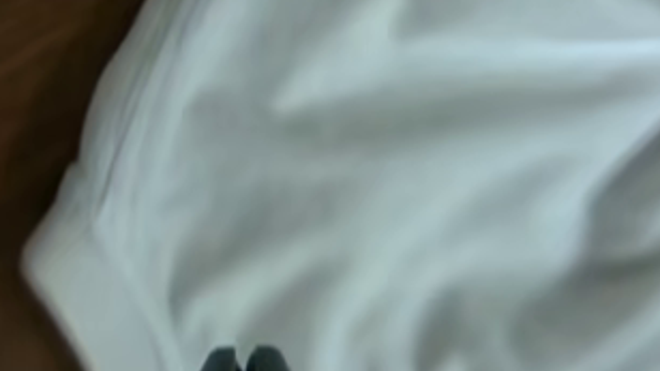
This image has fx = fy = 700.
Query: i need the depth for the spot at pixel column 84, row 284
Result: I'd estimate 15.6cm.
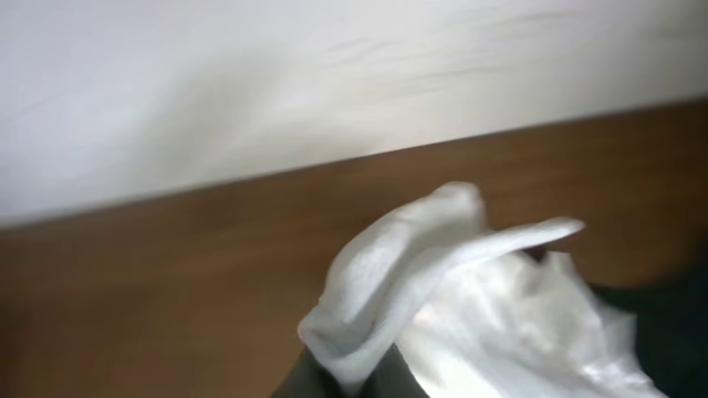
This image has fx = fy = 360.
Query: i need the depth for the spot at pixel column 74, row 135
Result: I'd estimate 46.5cm.
